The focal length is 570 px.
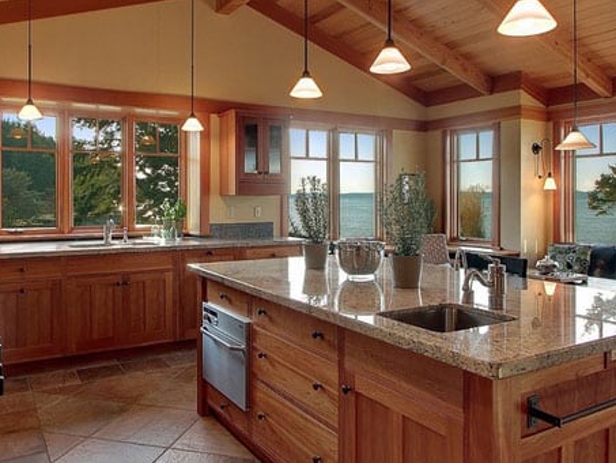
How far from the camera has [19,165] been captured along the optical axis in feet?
16.5

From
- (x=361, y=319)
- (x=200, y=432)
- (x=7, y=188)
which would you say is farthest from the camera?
(x=7, y=188)

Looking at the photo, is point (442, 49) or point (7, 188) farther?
point (442, 49)

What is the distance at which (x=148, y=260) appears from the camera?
4.94m

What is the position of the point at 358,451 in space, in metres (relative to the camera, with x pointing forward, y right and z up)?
(2.20, 0.19, -0.81)

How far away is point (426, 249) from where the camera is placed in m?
4.89

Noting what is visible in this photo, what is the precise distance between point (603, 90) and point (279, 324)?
4.76 metres

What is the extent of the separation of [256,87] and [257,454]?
4.10 metres

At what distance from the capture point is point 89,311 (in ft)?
15.4

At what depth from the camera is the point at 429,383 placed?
1843 mm

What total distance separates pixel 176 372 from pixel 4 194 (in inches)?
87.6

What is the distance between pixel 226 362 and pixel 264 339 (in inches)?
17.9

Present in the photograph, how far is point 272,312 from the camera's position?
9.09ft

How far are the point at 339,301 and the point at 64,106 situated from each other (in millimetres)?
3957

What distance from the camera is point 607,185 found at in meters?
6.05

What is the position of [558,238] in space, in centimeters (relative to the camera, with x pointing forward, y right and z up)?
(646, 278, -7)

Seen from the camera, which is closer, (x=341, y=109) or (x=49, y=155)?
(x=49, y=155)

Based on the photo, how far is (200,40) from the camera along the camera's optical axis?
573 cm

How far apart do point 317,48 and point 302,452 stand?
5109 mm

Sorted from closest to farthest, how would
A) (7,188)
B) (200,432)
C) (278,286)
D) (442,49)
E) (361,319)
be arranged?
1. (361,319)
2. (278,286)
3. (200,432)
4. (7,188)
5. (442,49)

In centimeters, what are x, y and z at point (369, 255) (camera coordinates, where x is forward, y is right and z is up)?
(284, 30, -11)

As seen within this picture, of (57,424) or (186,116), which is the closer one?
(57,424)

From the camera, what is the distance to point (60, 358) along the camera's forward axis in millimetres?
4709
